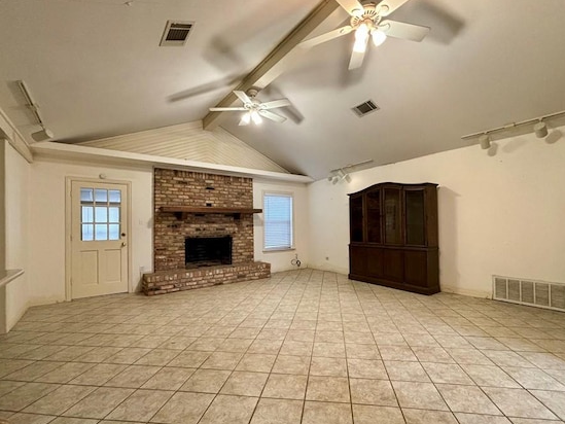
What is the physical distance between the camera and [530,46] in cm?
260

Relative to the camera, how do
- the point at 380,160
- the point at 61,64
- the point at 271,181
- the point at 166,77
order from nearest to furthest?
the point at 61,64 → the point at 166,77 → the point at 380,160 → the point at 271,181

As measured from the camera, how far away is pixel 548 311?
328cm

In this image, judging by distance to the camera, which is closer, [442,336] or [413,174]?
[442,336]

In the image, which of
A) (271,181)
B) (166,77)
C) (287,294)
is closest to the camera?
(166,77)

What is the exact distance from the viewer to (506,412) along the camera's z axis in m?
1.54

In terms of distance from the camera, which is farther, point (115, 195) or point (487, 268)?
point (115, 195)

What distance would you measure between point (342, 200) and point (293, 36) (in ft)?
13.4

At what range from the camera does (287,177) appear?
6773 mm

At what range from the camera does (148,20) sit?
233 centimetres

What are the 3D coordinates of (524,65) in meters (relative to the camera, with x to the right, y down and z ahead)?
(2.65, -1.59, 2.79)

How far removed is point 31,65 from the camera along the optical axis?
8.21 ft

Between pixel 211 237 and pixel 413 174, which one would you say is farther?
pixel 211 237

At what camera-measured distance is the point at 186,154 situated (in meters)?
5.64

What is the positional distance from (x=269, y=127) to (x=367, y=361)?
458cm

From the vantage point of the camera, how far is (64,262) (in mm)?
4514

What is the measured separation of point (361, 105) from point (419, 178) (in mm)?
1907

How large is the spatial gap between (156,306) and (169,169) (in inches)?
109

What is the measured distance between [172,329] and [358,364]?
7.15 ft

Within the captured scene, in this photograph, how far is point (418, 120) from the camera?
406cm

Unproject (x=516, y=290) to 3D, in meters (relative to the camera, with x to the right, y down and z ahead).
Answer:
(3.46, 1.17, 3.62)

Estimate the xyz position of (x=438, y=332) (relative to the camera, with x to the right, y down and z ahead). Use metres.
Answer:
(1.74, 1.35, 2.74)

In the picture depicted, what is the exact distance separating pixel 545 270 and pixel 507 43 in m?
2.98
